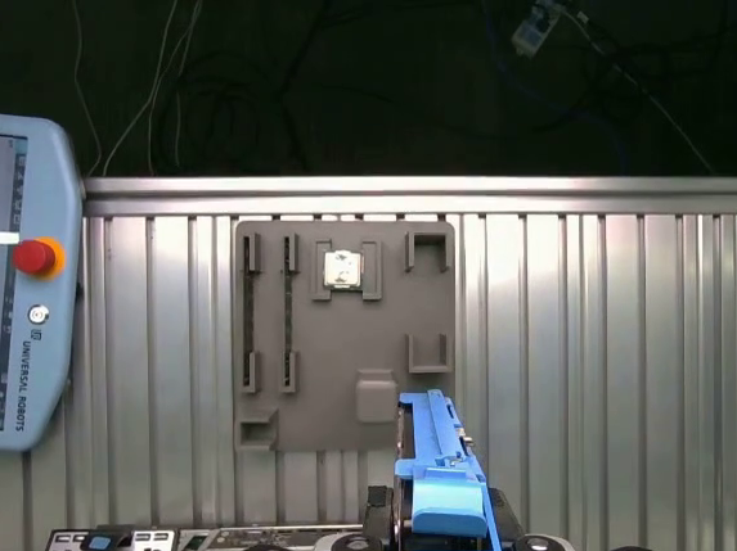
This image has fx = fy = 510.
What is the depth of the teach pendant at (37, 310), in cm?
45.0
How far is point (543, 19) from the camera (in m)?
1.324
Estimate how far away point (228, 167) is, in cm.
130.5
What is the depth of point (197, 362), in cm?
48.2
